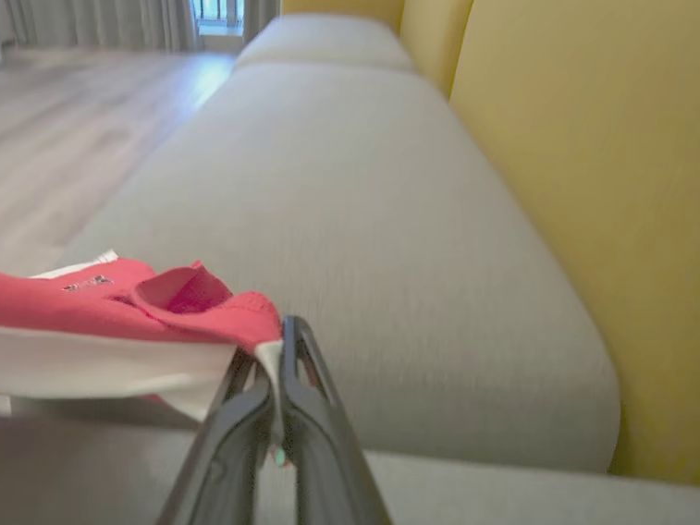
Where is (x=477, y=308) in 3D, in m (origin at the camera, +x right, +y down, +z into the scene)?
(0.111, 0.041, 0.425)

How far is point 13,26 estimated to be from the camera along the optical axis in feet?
9.639

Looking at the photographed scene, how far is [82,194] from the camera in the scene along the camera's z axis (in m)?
1.255

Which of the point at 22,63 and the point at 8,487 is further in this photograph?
the point at 22,63

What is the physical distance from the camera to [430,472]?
0.275 metres

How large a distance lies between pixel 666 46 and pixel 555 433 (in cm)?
37.9

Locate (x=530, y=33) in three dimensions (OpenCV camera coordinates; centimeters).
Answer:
(29.1, -37.5, 82.5)

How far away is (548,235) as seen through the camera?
2.095ft

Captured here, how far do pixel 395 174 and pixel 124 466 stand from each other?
1.643ft

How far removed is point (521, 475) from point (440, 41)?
1341mm

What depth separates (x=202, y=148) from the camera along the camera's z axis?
658 millimetres

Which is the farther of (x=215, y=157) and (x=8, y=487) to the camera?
(x=215, y=157)

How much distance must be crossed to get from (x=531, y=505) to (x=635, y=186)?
0.353 metres

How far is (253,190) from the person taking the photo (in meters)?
0.543

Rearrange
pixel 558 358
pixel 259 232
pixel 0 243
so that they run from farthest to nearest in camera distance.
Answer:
pixel 0 243, pixel 259 232, pixel 558 358

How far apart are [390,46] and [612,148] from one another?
1221 millimetres

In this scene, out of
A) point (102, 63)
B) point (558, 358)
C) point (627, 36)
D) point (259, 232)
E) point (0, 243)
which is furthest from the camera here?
point (102, 63)

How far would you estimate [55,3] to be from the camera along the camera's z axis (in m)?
2.914

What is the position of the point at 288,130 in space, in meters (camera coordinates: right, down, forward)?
(-0.100, -0.211, 0.738)

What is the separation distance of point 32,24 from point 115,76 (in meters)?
1.225

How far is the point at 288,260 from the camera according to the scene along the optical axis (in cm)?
43.3

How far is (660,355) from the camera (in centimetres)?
41.9

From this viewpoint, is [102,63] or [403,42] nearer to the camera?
[403,42]
